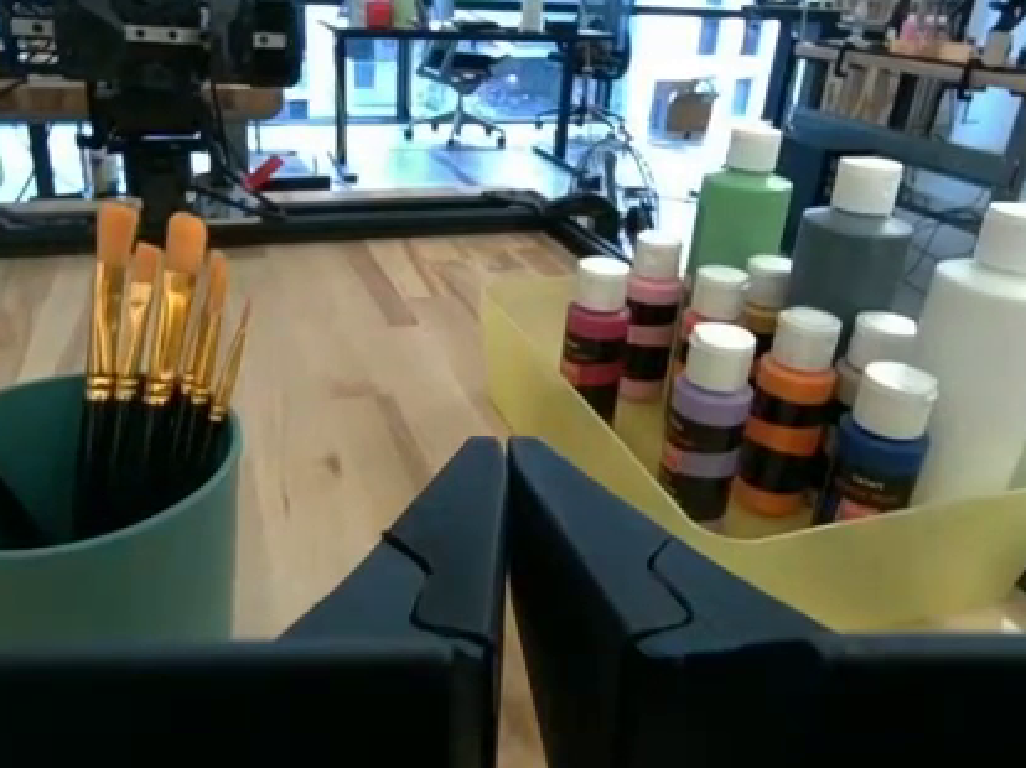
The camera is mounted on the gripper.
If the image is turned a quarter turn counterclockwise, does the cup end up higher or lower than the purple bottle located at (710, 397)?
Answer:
lower
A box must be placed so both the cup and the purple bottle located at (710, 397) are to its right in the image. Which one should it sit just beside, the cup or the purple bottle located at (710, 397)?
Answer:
the cup
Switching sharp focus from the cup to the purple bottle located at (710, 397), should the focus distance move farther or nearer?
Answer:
farther
